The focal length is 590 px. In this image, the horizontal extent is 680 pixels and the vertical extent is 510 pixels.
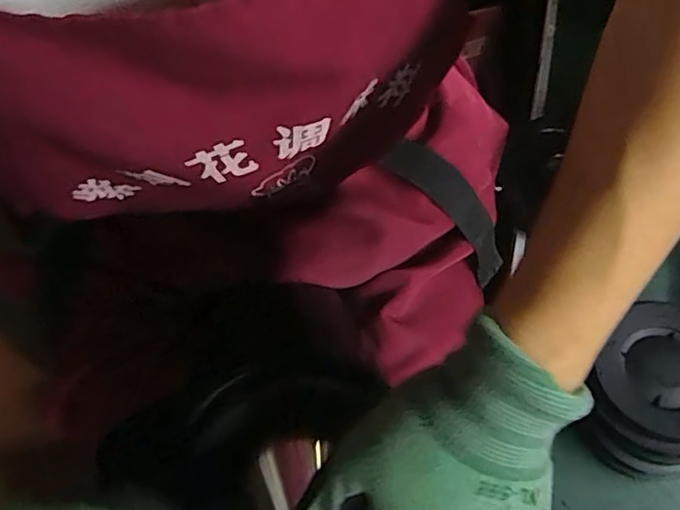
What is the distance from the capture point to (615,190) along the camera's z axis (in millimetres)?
211

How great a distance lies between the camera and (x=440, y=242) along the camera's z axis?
44.8cm

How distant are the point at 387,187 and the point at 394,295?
0.262 ft

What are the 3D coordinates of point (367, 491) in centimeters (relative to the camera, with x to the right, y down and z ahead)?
(1.2, 9.2, 22.5)

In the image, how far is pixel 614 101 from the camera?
231mm

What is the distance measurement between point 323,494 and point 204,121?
159 millimetres

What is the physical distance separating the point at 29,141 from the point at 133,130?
0.045 m

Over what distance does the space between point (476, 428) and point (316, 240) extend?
19.9cm

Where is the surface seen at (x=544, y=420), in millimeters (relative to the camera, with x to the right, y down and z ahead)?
(78, 63, 214)

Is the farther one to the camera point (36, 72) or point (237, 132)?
point (237, 132)

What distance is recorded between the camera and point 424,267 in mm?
440

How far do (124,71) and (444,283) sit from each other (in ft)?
0.953

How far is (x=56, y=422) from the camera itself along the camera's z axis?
0.488 m

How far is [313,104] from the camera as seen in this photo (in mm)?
255

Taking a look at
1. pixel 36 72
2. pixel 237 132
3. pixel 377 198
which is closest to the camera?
pixel 36 72

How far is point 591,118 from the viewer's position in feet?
0.809

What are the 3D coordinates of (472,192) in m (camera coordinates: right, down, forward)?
(0.103, -0.047, 0.442)

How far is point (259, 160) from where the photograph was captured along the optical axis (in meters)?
0.282

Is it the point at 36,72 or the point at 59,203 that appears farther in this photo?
the point at 59,203

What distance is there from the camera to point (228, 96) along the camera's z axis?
0.783 ft

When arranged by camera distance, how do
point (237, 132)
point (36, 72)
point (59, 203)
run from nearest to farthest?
point (36, 72)
point (237, 132)
point (59, 203)

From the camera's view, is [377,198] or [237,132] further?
[377,198]

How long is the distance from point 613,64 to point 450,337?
0.742ft
